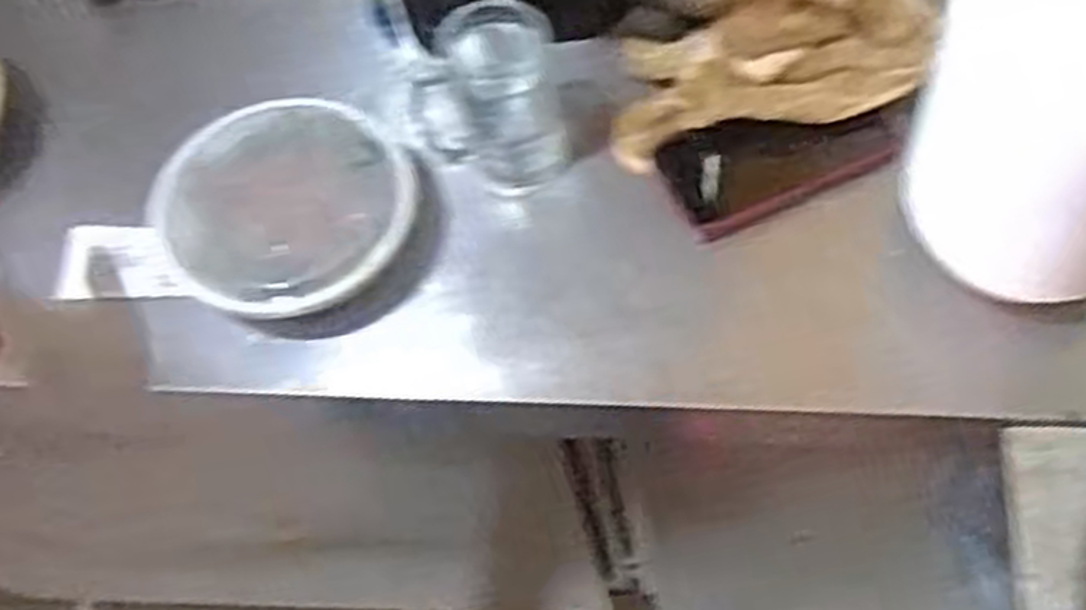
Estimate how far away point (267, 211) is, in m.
0.73
